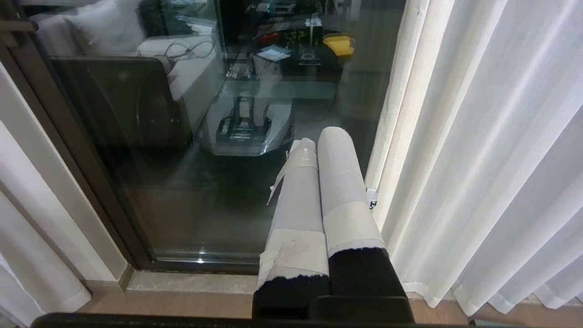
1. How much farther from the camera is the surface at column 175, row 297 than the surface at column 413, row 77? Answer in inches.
27.1
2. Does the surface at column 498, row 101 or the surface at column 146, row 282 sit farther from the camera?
surface at column 146, row 282
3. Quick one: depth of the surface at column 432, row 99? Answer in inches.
22.2
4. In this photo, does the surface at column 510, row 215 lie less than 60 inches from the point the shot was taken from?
Yes.
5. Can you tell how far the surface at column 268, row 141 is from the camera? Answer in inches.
32.0
